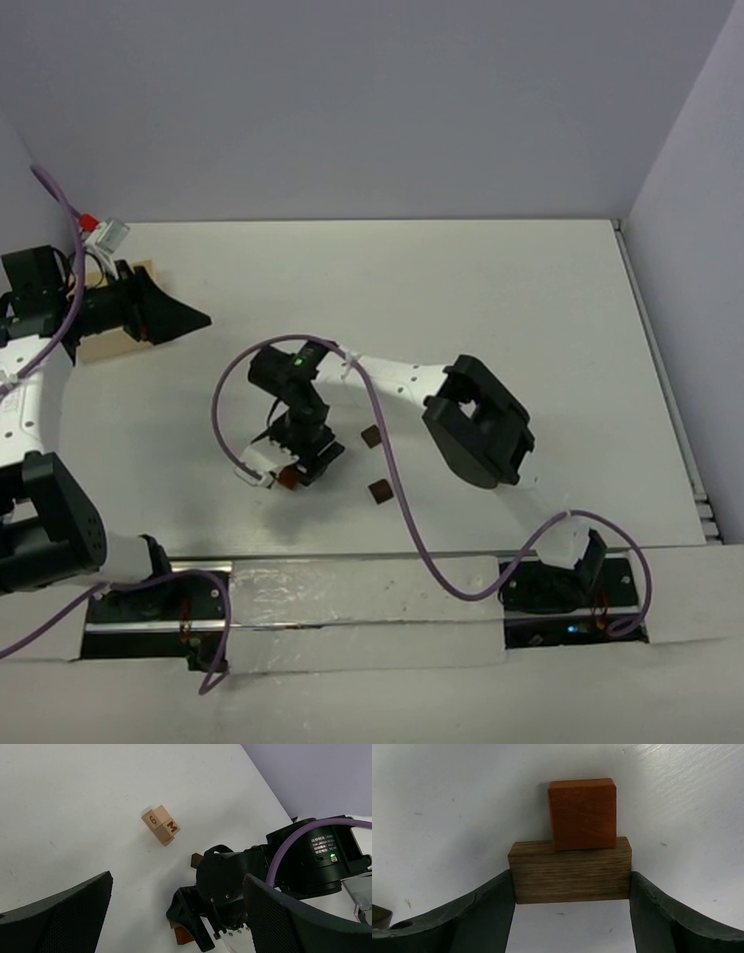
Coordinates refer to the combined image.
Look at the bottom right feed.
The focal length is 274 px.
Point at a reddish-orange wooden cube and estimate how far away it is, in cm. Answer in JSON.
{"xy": [582, 813], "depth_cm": 12.2}
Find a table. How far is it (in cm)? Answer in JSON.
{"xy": [667, 760], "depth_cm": 12.5}
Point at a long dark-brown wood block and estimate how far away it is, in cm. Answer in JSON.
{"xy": [571, 871], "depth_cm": 13.3}
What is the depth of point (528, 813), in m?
0.14
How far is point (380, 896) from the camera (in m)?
0.15
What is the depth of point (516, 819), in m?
0.14
